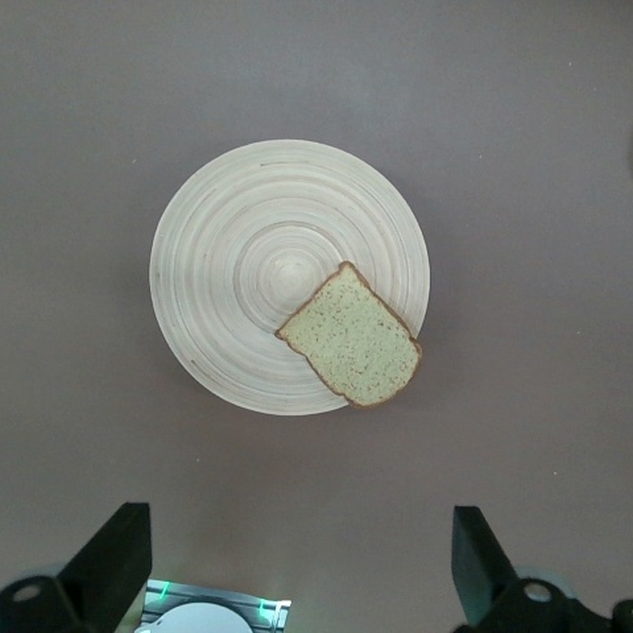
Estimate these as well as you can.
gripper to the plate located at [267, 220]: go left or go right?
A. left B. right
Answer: A. left
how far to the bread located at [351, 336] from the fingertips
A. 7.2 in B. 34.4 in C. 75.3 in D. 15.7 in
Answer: D. 15.7 in
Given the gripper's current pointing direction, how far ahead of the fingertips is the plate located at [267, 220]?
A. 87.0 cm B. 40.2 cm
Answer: B. 40.2 cm
